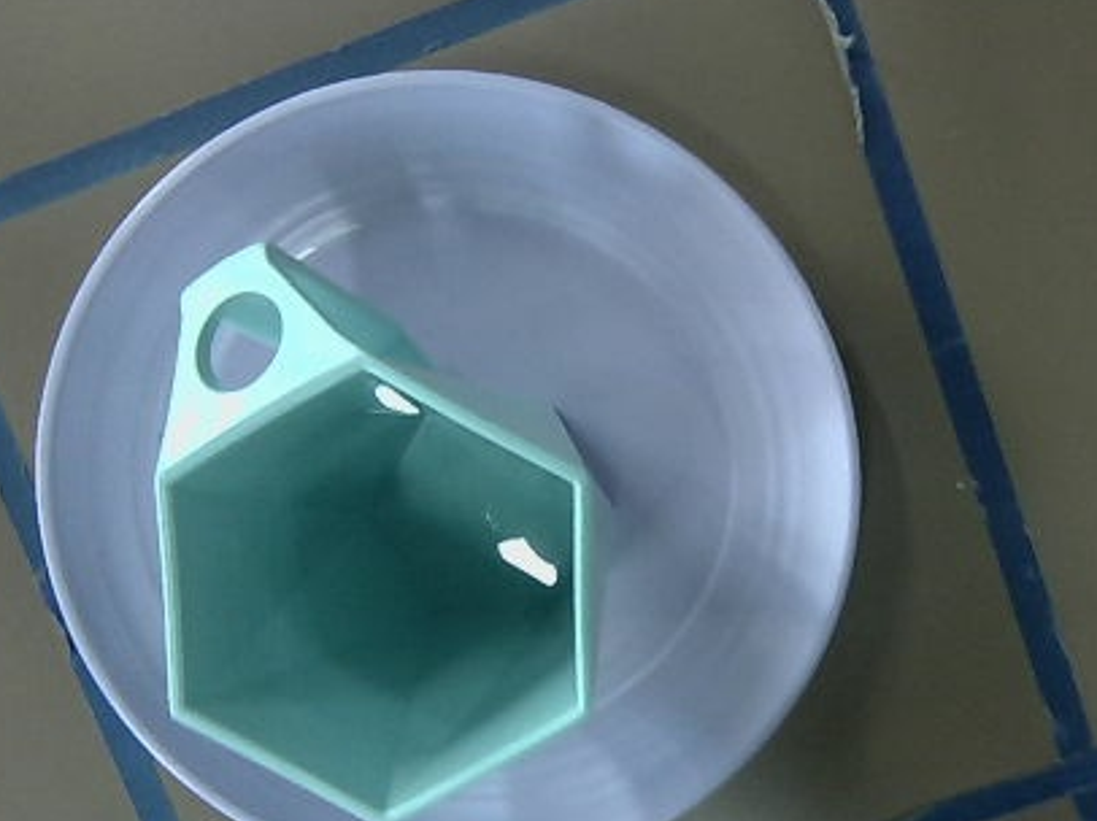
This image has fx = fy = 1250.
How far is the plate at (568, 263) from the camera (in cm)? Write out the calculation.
True size ≈ 20.0 cm
Edges: (84, 658), (809, 295)
Size in pixels = √((809 - 84)² + (658 - 295)²) = 811 px
Distance = focal length × true size / size in pixels = 1250 × 20.0 / 811 = 30.8 cm
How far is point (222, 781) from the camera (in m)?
0.317
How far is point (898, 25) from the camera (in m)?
0.311
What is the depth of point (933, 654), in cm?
33.3
